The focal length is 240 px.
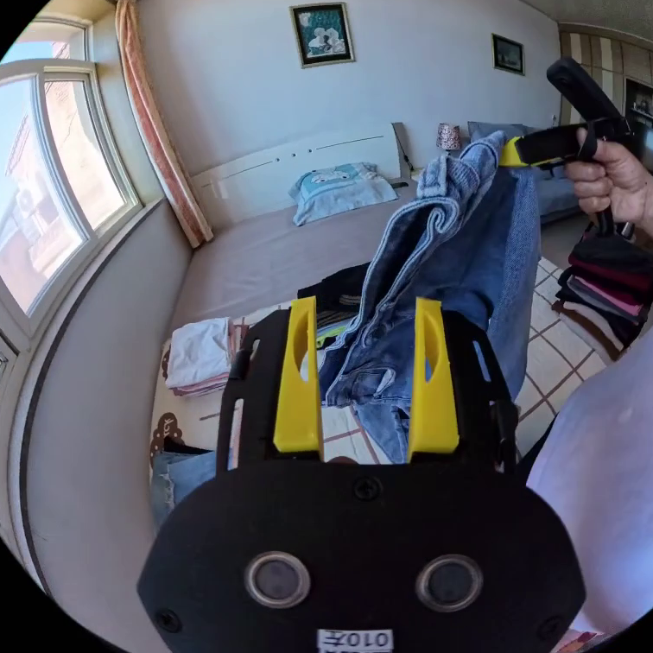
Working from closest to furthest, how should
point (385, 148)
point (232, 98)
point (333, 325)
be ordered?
point (333, 325) → point (232, 98) → point (385, 148)

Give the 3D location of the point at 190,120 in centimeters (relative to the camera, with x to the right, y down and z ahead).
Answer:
(-126.0, -171.4, 143.1)

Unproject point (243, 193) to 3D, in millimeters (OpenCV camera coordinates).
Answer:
(-799, -1196, 1954)

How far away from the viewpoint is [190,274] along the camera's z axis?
1654 millimetres

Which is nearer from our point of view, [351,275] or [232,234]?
[351,275]

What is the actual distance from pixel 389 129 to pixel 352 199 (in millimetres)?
949

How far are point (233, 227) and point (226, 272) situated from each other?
0.750 metres

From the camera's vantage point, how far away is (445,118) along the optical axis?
1.723m

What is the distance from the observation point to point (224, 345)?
90.3 centimetres

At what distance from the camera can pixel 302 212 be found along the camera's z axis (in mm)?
1762

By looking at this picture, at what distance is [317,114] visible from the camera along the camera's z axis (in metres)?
1.624

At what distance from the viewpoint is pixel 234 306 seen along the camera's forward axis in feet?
4.172

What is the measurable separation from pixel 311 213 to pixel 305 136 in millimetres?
826

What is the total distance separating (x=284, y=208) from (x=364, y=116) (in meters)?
1.170

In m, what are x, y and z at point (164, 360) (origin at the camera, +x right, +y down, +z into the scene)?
(-0.859, 0.196, 1.133)

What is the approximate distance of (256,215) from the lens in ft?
6.887

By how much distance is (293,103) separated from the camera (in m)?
1.524

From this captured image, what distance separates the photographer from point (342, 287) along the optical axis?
91.3 cm

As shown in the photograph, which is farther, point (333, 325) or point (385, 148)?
point (385, 148)

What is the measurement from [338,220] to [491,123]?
2.296 metres

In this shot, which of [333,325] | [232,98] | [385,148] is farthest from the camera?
[385,148]

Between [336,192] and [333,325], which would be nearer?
[333,325]

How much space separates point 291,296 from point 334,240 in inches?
20.86
